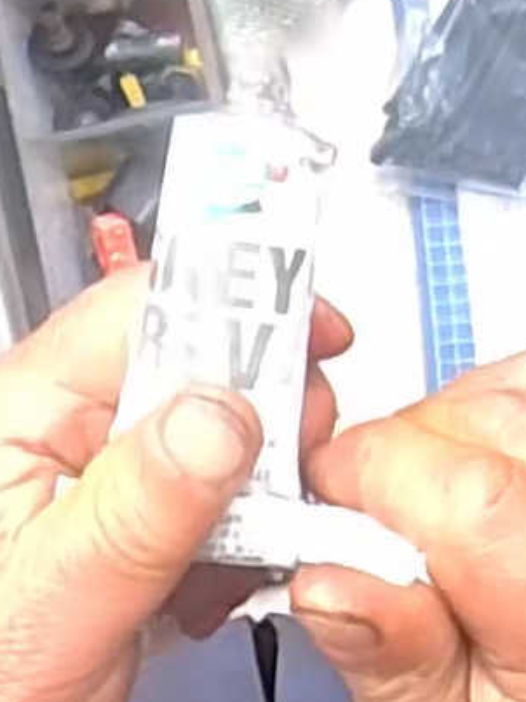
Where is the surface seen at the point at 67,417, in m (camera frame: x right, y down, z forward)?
(-0.037, 0.012, 0.248)

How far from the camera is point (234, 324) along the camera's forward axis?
233 mm

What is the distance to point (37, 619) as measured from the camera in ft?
0.74

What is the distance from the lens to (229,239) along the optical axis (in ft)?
0.76

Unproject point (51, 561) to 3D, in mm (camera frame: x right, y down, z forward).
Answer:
(-36, 36, 225)

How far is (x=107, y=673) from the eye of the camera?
0.24m

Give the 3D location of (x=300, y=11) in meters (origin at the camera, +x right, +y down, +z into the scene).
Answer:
(0.019, -0.178, 0.645)

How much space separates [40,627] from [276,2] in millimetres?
470

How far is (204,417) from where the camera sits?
218 mm

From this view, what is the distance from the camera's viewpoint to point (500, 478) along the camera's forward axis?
22.5cm

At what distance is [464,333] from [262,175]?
0.40 m

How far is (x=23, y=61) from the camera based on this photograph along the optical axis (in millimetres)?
565

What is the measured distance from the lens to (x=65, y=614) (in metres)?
0.23

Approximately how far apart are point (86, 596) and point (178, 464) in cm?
2.9

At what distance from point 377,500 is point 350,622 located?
27mm

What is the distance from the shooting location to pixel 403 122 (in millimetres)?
597

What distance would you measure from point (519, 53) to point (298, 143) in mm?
389
